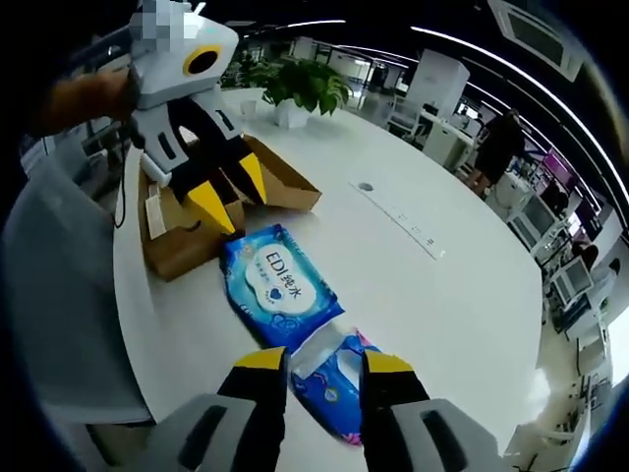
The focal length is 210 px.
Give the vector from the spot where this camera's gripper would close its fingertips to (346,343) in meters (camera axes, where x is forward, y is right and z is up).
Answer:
(0.085, 0.015, -0.044)

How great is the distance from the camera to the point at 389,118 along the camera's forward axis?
8.568ft

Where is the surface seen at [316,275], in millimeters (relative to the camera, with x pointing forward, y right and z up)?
(279, -8, -31)

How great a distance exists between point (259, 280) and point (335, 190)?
305 millimetres

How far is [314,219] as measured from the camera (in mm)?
399

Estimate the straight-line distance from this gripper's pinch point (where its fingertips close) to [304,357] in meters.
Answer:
0.11

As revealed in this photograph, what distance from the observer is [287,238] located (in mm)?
305

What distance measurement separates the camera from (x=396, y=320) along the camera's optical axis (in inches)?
11.86

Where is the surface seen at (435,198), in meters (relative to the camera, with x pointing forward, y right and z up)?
(0.582, 0.364, 0.177)

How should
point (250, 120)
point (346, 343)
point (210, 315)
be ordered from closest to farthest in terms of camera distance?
point (346, 343)
point (210, 315)
point (250, 120)

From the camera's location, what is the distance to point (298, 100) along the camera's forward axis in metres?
0.55

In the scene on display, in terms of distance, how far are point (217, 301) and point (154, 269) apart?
13.6 cm

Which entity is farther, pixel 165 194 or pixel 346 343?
pixel 165 194

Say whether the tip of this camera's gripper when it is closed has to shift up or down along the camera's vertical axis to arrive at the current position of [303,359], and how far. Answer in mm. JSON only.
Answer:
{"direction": "down", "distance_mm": 63}

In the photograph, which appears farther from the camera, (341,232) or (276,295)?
(341,232)

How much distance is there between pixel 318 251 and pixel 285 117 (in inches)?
23.83

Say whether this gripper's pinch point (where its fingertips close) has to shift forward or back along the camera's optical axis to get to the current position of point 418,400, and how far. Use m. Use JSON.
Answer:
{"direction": "back", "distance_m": 0.070}

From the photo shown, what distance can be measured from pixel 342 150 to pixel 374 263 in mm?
450

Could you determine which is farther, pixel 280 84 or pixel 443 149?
pixel 443 149

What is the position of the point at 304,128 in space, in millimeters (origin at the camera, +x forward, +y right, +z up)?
(718, -74, 496)

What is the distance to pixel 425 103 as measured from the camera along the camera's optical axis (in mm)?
3701

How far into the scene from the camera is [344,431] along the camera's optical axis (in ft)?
0.54

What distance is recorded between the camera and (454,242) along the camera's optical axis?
46.2 centimetres

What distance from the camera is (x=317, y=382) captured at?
0.19 meters

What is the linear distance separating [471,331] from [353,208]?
0.36m

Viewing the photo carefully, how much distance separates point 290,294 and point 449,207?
579mm

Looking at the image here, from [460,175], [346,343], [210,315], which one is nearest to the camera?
[346,343]
